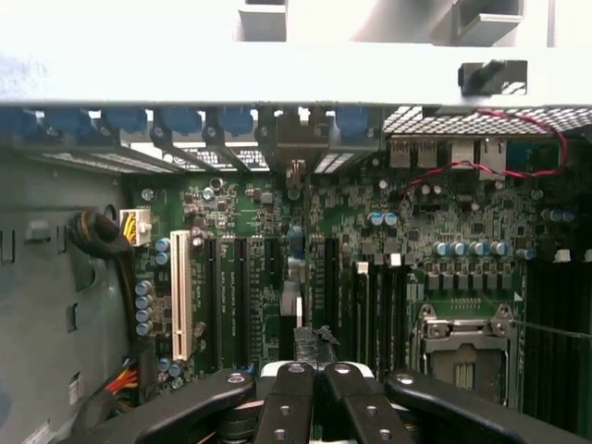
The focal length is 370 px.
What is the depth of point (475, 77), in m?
0.100
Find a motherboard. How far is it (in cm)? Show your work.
Position in the image: (412, 272)
Edge pixels: (136, 261), (525, 275)
Span in the image = √((525 - 136)² + (275 - 261)²) = 389 px
Physical span ≈ 27.3 cm
Distance = focal length × physical span / span in the image = 370 × 27.3 / 389 = 26.0 cm
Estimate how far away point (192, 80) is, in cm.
9.9
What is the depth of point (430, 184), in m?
0.248
